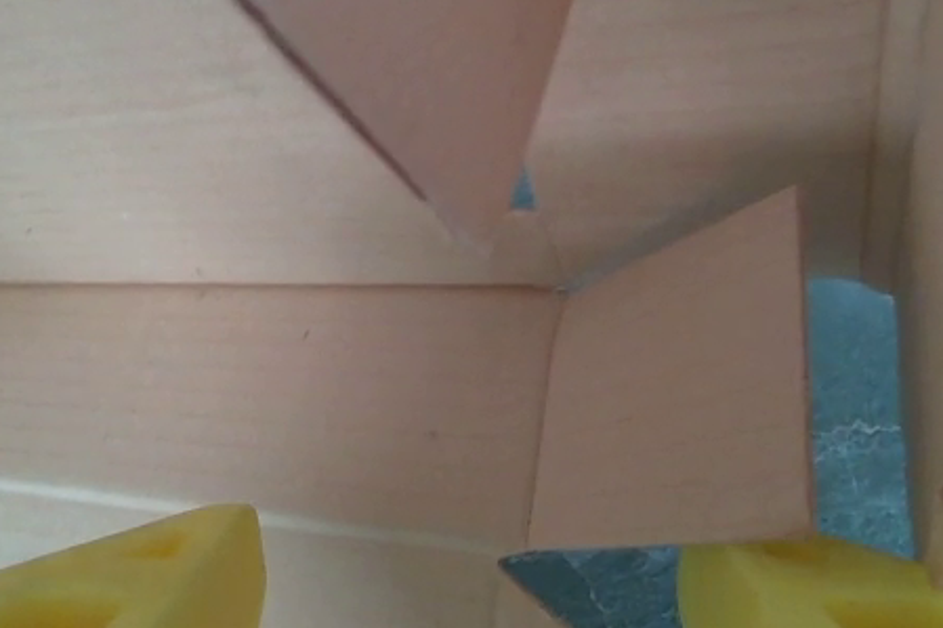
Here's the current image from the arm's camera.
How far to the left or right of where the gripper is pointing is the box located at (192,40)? left: 0.033 m
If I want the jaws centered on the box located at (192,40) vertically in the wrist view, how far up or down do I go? up: 0.051 m
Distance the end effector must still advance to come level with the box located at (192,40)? 0.028 m
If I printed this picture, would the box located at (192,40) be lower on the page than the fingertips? no
